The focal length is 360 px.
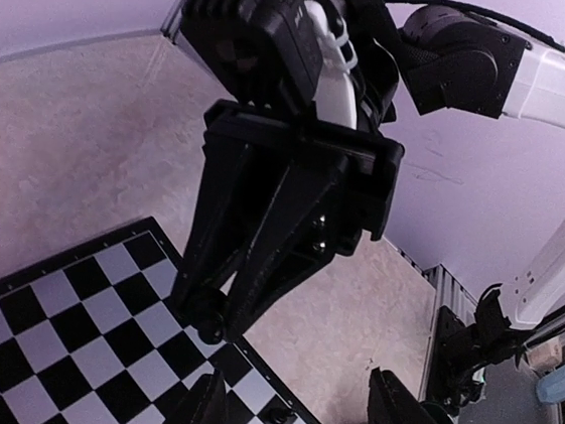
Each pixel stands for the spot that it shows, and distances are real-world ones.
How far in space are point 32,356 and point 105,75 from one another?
392mm

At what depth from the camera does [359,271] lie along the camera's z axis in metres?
0.50

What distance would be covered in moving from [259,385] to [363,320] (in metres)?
0.20

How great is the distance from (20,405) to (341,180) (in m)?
0.25

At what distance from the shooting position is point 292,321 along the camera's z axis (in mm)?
378

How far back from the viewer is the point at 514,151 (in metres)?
0.52

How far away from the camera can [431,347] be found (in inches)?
19.24

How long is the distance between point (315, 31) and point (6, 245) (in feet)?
0.97

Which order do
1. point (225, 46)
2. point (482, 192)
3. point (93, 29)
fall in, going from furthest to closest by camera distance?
1. point (482, 192)
2. point (93, 29)
3. point (225, 46)

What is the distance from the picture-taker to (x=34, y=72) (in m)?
0.36

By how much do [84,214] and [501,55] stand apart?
0.36 meters

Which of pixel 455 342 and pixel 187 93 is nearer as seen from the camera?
pixel 455 342

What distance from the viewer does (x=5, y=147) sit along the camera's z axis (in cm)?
28.7

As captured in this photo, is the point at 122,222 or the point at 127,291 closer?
the point at 127,291

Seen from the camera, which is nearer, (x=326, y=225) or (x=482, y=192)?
(x=326, y=225)

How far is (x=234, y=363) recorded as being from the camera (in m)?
0.29

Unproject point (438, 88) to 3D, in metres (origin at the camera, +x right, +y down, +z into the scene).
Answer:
(0.090, -0.072, 0.184)

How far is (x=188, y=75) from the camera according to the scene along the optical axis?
1.849ft

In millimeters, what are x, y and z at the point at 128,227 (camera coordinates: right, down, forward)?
(-145, 14, 315)

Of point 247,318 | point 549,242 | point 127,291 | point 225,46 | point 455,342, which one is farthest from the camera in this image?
point 455,342

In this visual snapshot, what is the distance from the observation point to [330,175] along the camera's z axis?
13.7cm

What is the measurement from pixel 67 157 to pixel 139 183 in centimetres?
8.7

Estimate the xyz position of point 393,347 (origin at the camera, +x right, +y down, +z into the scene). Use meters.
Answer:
(0.149, 0.184, 0.442)
